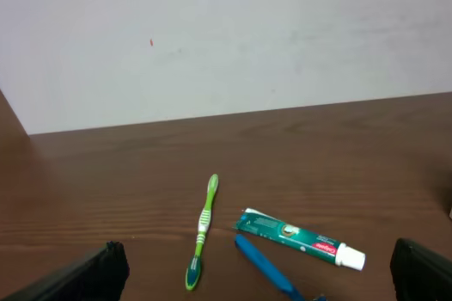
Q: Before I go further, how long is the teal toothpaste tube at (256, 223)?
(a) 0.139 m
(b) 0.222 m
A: (a) 0.139 m
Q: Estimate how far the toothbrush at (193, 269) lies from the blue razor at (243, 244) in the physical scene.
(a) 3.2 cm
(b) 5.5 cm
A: (b) 5.5 cm
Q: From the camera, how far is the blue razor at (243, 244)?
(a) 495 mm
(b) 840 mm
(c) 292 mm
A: (c) 292 mm
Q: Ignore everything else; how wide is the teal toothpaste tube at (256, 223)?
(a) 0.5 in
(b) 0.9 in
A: (b) 0.9 in
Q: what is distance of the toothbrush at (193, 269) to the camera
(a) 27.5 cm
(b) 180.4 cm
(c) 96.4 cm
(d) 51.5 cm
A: (a) 27.5 cm
